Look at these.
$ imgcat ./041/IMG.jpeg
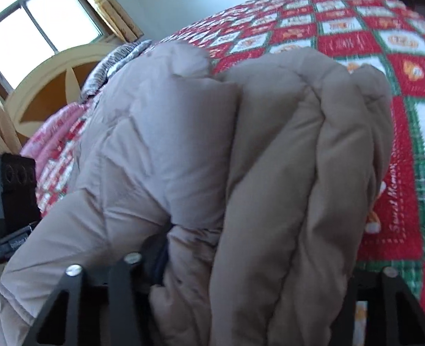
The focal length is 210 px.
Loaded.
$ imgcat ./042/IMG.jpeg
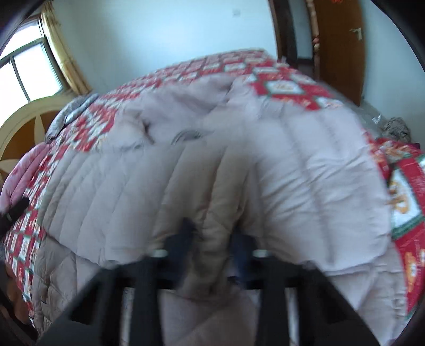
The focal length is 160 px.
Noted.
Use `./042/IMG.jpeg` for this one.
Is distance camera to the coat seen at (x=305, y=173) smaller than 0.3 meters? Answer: Yes
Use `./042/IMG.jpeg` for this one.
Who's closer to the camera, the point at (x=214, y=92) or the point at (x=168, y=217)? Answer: The point at (x=168, y=217)
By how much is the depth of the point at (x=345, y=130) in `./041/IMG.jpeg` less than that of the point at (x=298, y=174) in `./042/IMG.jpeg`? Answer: 0.056 meters
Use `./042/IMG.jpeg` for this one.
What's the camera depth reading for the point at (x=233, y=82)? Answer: Approximately 0.199 meters
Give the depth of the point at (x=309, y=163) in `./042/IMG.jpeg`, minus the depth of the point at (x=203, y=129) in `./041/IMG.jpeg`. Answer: 0.039 meters
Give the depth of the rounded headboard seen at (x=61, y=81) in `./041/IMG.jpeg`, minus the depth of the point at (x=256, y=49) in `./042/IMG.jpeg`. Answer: 0.417 meters
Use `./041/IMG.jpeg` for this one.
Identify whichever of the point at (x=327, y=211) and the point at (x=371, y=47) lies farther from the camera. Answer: The point at (x=371, y=47)
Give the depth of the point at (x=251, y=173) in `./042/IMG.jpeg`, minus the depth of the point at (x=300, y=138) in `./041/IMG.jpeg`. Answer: 0.059 meters
